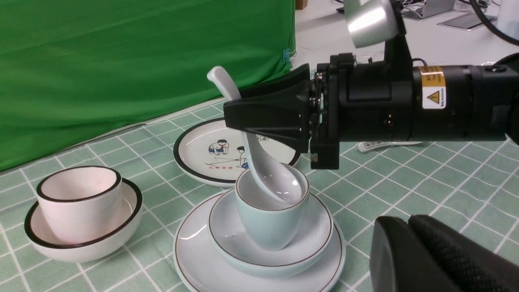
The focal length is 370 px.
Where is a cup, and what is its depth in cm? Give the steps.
Location: (271, 217)
Edges: (238, 213), (307, 203)
Apparent span = sqrt((307 - 238)**2 + (213 - 203)**2) = 70 px
Physical span ~ 6.7 cm
Distance = focal length * physical span / apparent span = 370 * 6.7 / 70 = 35.4 cm
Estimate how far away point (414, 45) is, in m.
1.097
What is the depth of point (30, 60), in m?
0.510
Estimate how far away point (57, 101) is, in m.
0.552
